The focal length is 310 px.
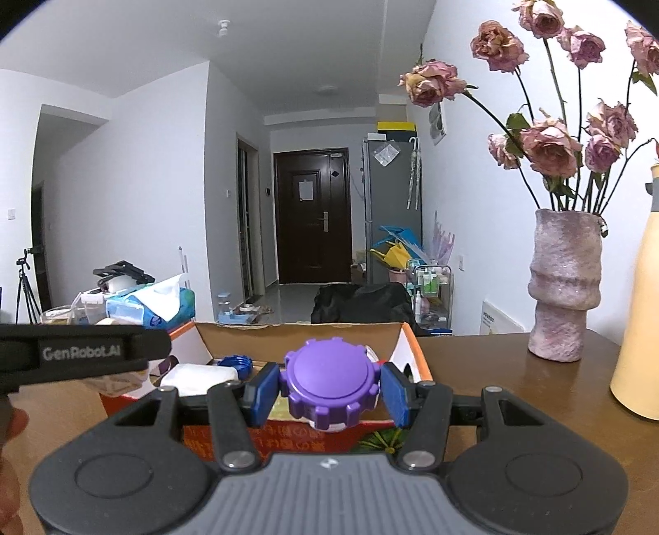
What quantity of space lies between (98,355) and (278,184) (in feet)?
15.558

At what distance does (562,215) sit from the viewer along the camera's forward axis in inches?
13.26

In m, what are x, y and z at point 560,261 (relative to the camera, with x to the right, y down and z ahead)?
(0.336, -0.052, 0.355)

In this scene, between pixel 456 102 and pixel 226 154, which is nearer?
pixel 456 102

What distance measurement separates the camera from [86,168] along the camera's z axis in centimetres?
241.5

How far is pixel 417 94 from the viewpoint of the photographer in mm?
277

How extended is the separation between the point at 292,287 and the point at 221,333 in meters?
4.122

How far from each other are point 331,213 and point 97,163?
332.0 centimetres

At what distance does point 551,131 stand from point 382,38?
104.98 inches

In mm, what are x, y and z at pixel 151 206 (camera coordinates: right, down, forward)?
(-1701, -861, 2464)

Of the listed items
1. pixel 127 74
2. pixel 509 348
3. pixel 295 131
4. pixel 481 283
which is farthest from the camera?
pixel 295 131

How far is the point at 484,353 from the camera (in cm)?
45.1

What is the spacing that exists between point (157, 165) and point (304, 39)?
5.868ft

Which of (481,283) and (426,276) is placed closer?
(481,283)

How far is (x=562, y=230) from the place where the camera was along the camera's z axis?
0.343 metres

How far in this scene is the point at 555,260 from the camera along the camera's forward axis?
1.187ft

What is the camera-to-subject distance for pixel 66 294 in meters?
2.765

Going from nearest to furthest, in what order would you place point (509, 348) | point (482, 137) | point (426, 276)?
point (509, 348) < point (482, 137) < point (426, 276)

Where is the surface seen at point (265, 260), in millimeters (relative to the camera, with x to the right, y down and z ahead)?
(-915, -519, 4260)

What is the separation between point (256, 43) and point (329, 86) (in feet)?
4.380

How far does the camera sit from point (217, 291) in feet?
9.176

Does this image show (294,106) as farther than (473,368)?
Yes

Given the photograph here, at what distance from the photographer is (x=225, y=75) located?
2.511 metres
